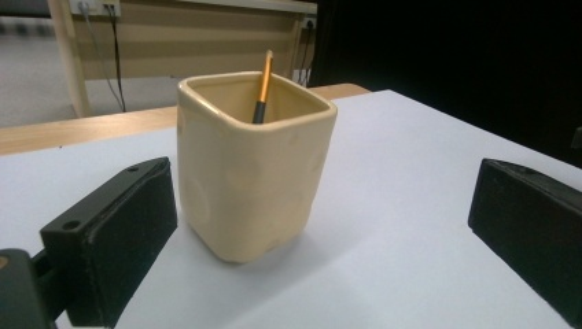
what depth is the stick at
Answer in millimeters. Return JSON.
Answer: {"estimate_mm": 224}
Camera-to-cup range, in millimeters? Return JSON.
Answer: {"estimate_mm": 164}
For a two-finger grasp, how wide is the cup, in millimeters? Return JSON.
Answer: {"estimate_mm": 101}
Find the distance between the stick seen at [262, 85] and the cup seen at [253, 167]. Answer in millimeters. Return JSON.
Answer: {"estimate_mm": 86}
